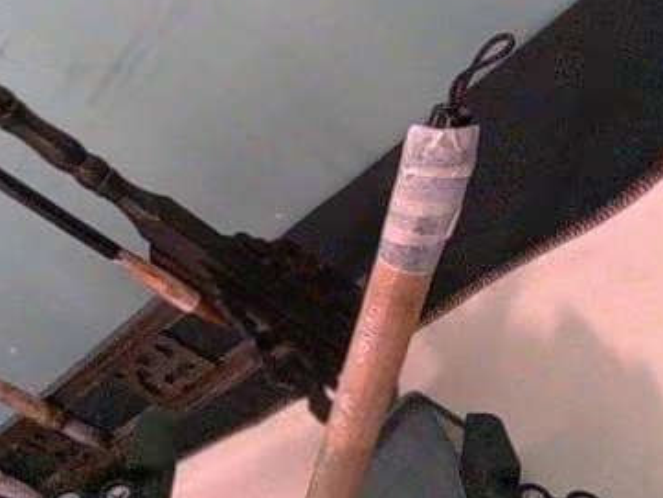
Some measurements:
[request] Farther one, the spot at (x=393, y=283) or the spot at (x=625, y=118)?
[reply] spot at (x=625, y=118)
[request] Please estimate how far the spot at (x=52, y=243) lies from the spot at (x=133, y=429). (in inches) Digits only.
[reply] 8.5
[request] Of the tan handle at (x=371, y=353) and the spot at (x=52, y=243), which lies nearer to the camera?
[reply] tan handle at (x=371, y=353)
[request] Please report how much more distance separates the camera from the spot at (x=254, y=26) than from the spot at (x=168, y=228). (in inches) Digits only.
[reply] 5.3
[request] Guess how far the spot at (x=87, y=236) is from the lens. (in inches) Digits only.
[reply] 10.4
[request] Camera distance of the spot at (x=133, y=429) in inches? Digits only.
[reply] 14.5
